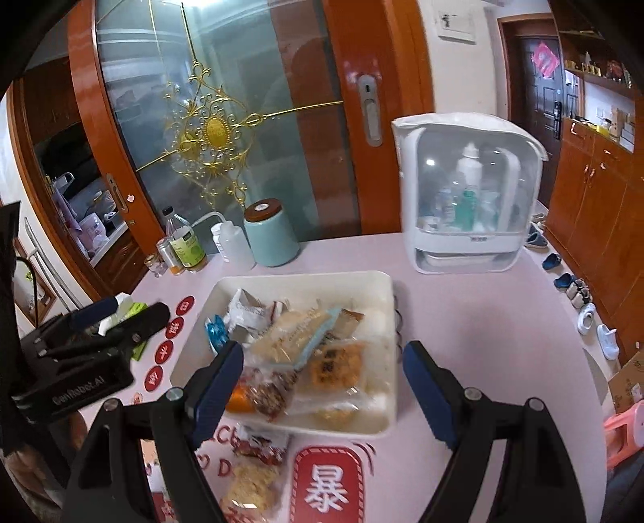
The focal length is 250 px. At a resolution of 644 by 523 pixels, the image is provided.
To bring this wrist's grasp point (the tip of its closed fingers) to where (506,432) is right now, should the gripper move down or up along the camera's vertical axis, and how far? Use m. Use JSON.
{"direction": "down", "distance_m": 0.018}

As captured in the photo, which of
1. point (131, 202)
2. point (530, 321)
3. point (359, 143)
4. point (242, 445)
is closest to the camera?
point (242, 445)

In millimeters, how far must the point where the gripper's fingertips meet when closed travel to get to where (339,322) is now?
276

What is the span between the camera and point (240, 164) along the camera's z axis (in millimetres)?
528

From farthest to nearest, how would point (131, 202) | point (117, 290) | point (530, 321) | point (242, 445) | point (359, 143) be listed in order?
point (117, 290) → point (131, 202) → point (359, 143) → point (530, 321) → point (242, 445)

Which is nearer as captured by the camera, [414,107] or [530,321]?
[530,321]

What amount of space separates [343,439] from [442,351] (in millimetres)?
201

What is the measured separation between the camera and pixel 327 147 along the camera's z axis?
502 mm

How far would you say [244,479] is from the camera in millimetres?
226

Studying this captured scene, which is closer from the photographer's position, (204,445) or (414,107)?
(204,445)

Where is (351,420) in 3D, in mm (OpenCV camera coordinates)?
(39, 192, 288)

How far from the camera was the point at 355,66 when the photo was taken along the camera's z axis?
35.0 cm

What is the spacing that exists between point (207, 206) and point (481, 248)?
0.68m

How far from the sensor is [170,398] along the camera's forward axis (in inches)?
2.63

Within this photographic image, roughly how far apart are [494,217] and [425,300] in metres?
0.20

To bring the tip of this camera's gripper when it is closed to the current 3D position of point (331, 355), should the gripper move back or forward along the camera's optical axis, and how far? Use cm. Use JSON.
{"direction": "forward", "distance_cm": 17.4}

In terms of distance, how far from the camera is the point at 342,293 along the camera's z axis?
41.5 centimetres

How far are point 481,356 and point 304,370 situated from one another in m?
0.27

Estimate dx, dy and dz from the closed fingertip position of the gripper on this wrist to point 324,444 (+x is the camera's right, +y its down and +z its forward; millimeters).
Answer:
(1, 190, 148)

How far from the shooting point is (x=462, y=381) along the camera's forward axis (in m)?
0.30

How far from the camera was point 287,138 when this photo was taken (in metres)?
0.49

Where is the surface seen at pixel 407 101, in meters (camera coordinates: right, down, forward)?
(0.168, -0.348, 0.377)

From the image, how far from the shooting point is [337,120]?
0.45 metres

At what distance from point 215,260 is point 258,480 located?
0.57 meters

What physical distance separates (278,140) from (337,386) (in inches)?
19.93

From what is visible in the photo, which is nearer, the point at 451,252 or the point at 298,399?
the point at 298,399

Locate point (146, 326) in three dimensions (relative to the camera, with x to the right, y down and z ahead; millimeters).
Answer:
(-109, 30, 121)
